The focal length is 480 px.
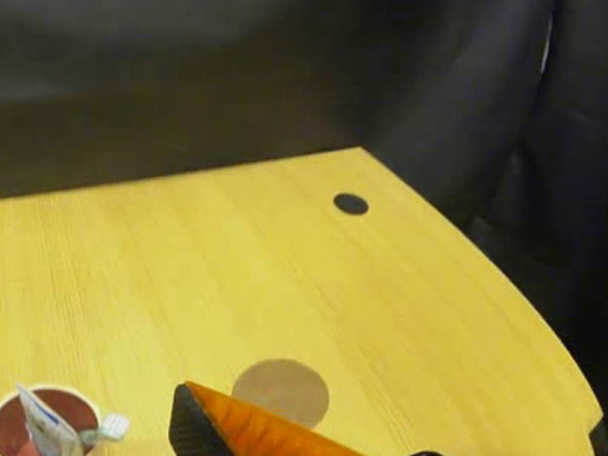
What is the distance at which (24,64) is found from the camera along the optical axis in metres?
0.394

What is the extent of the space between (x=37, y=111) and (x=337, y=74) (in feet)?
1.344

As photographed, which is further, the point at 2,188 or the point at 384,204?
the point at 384,204

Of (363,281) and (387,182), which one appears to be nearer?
(363,281)

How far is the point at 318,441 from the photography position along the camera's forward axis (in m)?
0.121

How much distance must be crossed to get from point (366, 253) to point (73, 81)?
39.1cm

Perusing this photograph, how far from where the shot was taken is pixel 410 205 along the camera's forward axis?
2.117 ft

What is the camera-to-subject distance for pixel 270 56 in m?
0.564

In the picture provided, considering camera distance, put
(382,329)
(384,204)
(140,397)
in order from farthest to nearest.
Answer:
(384,204), (382,329), (140,397)

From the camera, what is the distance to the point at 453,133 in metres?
0.829

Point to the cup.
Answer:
(43, 431)

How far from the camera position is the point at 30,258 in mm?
418

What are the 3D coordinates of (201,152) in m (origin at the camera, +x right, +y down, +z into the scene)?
(-0.130, -0.110, 0.594)

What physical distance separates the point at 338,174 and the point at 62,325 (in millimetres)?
445

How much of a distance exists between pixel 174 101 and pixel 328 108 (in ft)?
0.795

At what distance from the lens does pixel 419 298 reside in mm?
500

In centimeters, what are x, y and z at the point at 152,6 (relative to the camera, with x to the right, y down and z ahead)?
(-13.8, -26.8, 43.6)

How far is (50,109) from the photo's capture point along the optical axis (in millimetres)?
442
